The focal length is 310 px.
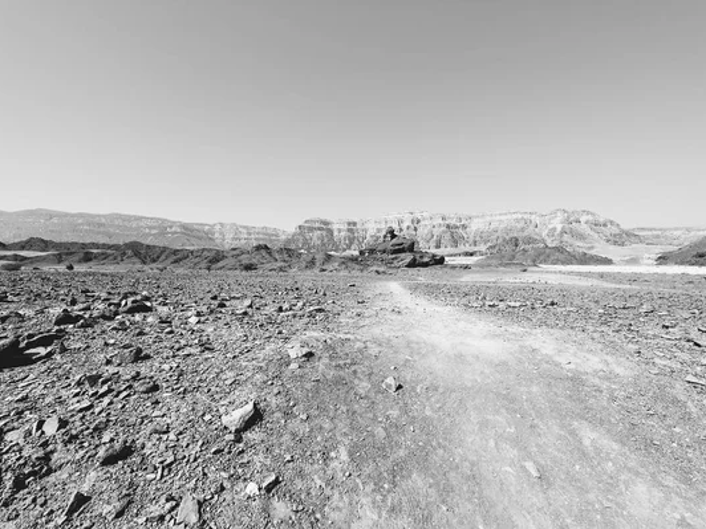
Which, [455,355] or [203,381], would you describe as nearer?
[203,381]

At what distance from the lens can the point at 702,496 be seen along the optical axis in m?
4.01

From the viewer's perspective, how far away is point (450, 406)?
5546 mm

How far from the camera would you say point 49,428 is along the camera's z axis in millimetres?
3972

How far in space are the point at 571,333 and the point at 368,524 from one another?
28.7 ft

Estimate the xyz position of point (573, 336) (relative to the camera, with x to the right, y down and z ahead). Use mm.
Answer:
(6436, 2103, 9167)

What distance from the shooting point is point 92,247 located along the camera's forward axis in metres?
68.8

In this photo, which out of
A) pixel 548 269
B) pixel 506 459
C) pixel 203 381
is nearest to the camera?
pixel 506 459

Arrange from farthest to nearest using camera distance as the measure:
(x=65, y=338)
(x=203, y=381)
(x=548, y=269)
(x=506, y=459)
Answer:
1. (x=548, y=269)
2. (x=65, y=338)
3. (x=203, y=381)
4. (x=506, y=459)

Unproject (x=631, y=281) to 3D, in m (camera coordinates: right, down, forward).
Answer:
(25.54, 1.63, 28.91)

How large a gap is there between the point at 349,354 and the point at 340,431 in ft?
7.89

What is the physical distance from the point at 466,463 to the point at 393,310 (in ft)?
27.1

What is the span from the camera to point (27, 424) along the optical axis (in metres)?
4.01

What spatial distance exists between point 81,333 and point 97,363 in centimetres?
234

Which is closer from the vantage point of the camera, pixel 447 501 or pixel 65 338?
pixel 447 501

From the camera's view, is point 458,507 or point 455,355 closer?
point 458,507

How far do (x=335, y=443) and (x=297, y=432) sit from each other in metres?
0.55

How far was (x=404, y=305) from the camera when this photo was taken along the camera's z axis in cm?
1428

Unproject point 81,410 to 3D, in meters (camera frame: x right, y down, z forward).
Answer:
(-3.79, 2.04, 4.39)

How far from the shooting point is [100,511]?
10.2 ft

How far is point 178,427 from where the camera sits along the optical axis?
14.0 ft

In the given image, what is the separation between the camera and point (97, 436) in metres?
3.97

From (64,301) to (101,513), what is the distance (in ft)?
38.3
